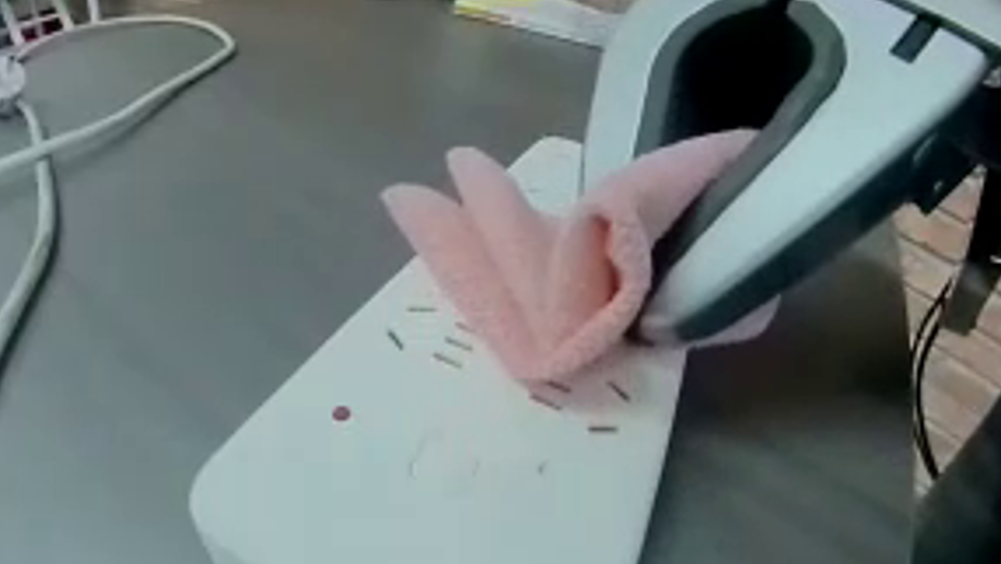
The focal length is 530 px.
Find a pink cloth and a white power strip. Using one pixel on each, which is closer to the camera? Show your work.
Pink cloth: pixel (533, 271), depth ≈ 12.9 cm
White power strip: pixel (449, 492), depth ≈ 10.2 cm
Comparison: 10.2 < 12.9
Closer: white power strip
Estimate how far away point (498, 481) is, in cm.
10.5
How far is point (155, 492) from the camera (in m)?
0.124
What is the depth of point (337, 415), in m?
0.112
